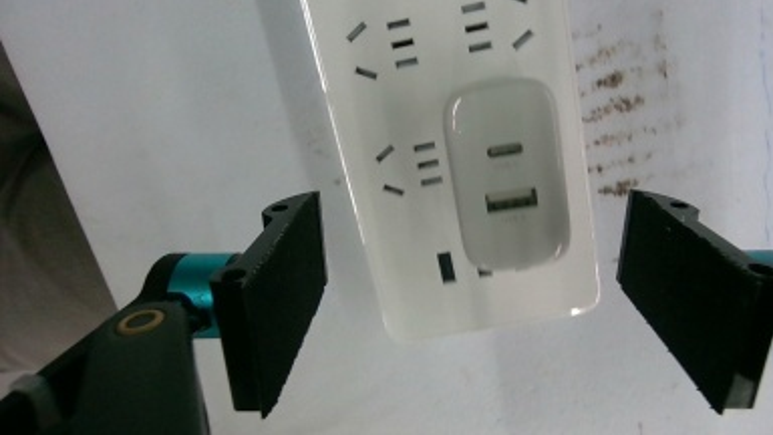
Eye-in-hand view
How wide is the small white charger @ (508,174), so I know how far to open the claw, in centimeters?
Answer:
About 3.9 centimeters.
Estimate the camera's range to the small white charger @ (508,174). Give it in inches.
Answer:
About 6.2 inches.
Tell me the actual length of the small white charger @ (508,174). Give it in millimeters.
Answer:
About 70 millimeters.
